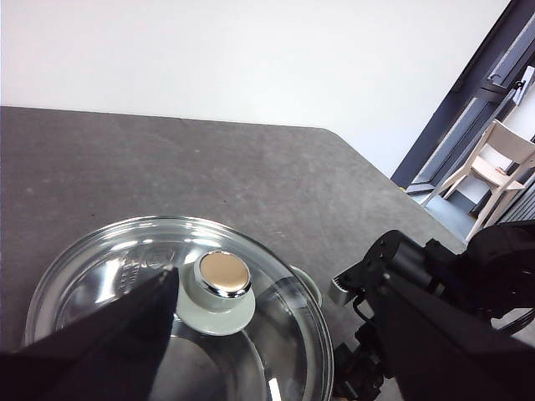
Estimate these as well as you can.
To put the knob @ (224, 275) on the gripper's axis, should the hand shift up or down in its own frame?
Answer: down
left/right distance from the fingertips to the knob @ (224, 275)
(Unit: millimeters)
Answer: left 36 mm
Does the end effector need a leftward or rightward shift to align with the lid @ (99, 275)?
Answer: left
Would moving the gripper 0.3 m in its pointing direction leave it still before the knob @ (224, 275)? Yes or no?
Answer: no
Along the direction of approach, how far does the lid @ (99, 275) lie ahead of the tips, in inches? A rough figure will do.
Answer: about 6 in
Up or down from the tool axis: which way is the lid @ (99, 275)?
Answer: down
